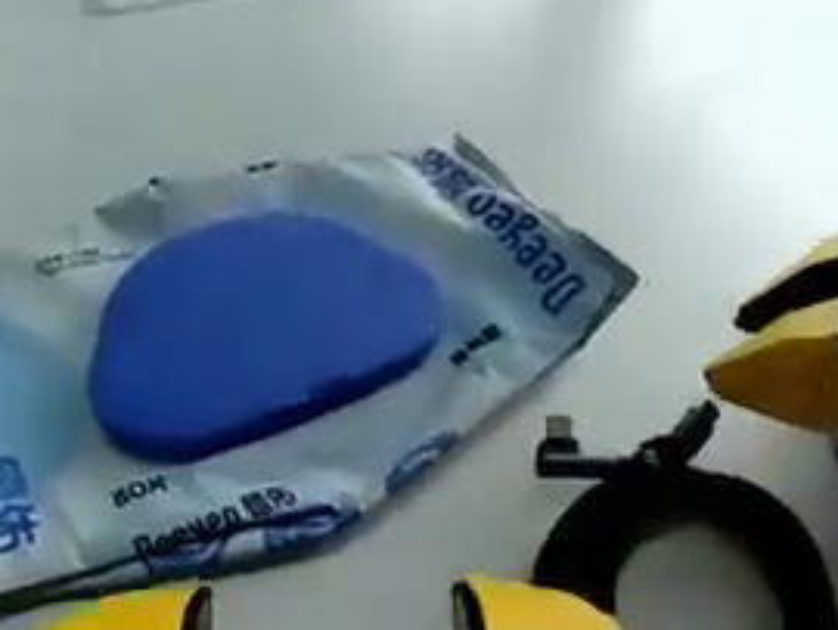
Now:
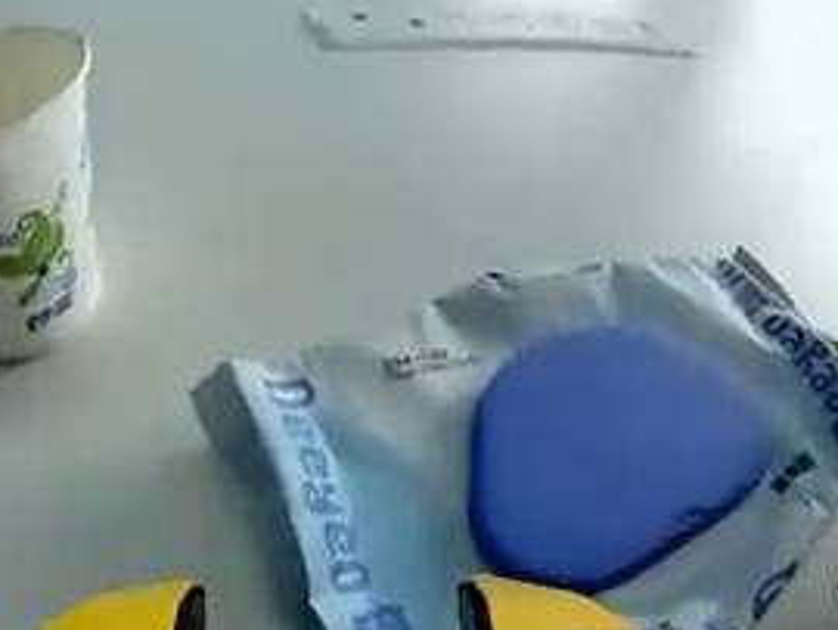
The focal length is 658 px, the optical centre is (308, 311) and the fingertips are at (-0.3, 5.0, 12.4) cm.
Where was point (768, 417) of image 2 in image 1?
[454, 292]
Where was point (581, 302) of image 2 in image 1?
[245, 198]
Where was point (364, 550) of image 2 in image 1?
out of view
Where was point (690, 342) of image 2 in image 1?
[375, 228]
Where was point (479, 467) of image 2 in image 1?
[102, 344]
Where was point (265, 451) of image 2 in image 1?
out of view
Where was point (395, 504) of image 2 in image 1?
[28, 377]
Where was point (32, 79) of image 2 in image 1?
out of view
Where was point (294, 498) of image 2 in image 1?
out of view
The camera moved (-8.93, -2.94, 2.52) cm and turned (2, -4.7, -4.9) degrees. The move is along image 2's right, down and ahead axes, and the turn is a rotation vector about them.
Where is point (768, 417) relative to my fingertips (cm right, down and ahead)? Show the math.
In image 1: (454, 292)
Lens distortion: too large to triangulate
Depth by eye: about 17.8 cm
Right of the camera: about 15.3 cm
Down from the camera: about 3.5 cm
Offset = (right, down, depth) - fingertips = (15.3, 3.5, 17.8) - (-0.3, 5.0, 12.4) = (15.6, -1.5, 5.4) cm
Between the fingers? no
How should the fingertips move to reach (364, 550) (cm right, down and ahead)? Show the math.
In image 1: out of view, so can't triangulate
Depth by eye: about 14.8 cm
Right of the camera: about 1.3 cm
Down from the camera: about 5.7 cm
Offset = (right, down, depth) - fingertips = (1.3, 5.7, 14.8) - (-0.3, 5.0, 12.4) = (1.6, 0.7, 2.4) cm
Between the fingers? no
